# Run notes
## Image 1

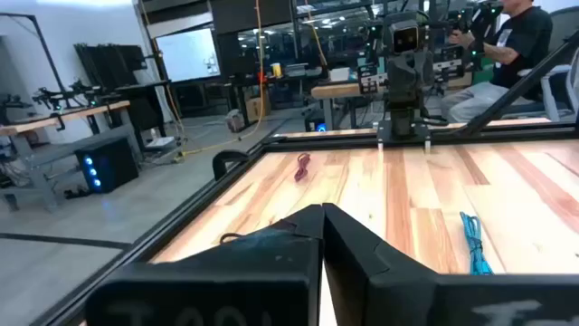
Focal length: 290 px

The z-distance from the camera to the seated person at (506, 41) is 2.0 m.
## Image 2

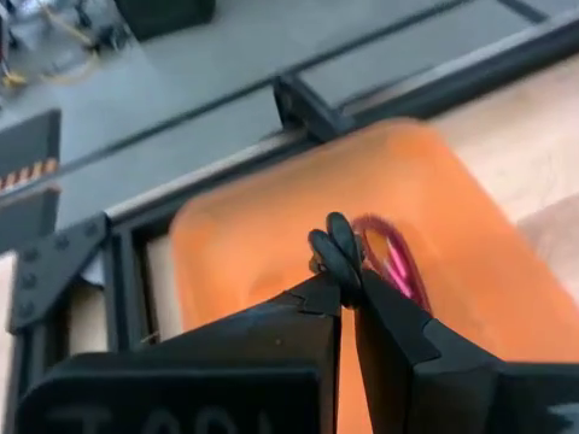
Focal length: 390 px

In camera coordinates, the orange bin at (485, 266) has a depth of 0.2 m.
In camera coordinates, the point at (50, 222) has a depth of 1.7 m.
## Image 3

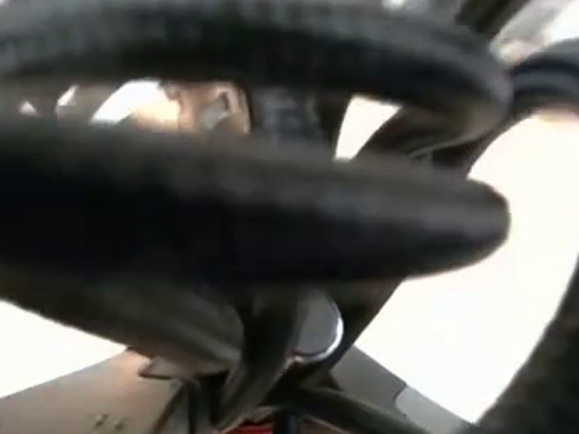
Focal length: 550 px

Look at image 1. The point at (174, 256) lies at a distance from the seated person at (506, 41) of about 2.4 m.
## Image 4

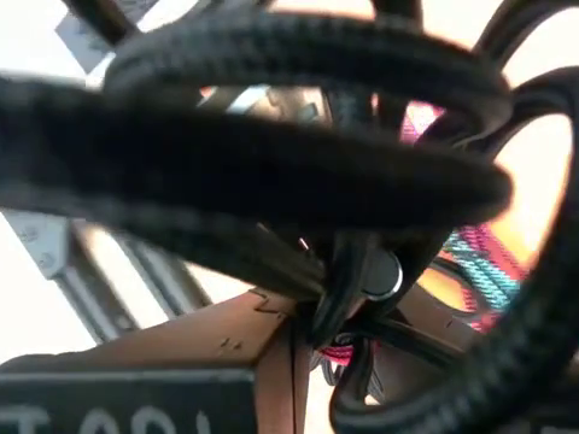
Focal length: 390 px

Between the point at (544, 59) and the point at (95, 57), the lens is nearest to the point at (544, 59).
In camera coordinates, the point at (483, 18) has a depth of 0.2 m.
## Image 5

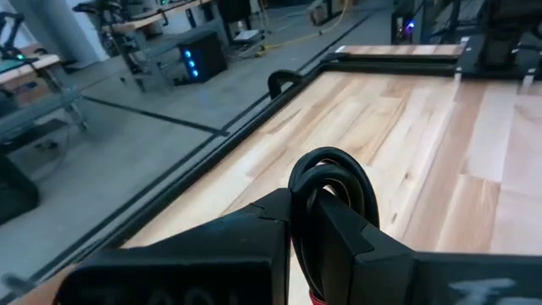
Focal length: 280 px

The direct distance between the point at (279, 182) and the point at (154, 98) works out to 3.4 m.
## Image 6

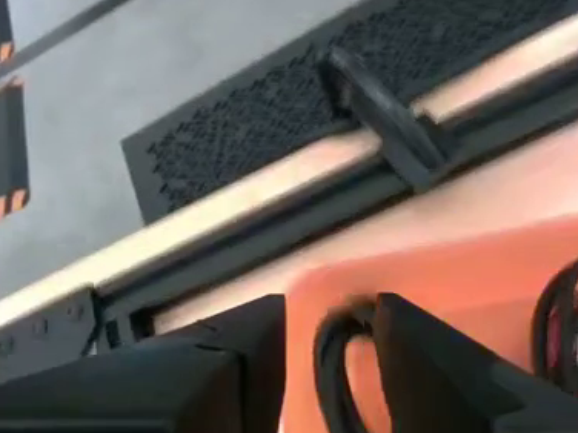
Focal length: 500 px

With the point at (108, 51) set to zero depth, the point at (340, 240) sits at -1.4 m.
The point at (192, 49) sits 1.5 m from the camera.
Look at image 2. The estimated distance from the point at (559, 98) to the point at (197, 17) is 2.4 m.
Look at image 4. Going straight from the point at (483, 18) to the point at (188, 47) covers 0.2 m.
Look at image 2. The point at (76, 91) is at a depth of 2.2 m.
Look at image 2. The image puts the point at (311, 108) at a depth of 0.3 m.
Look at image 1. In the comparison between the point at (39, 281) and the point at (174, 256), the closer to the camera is the point at (174, 256).
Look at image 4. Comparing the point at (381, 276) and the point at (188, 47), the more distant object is the point at (381, 276).
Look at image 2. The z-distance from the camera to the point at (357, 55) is 1.8 m.
